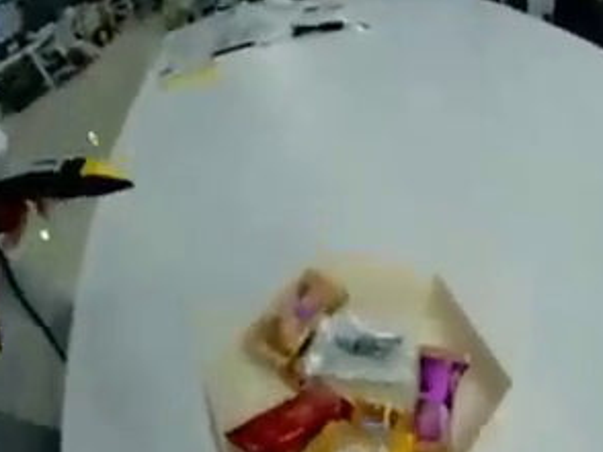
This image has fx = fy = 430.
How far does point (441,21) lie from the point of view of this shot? About 113.1 cm
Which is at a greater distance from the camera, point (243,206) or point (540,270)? Point (243,206)
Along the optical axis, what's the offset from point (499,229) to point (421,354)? About -11.9 cm
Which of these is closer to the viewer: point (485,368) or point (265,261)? Point (485,368)
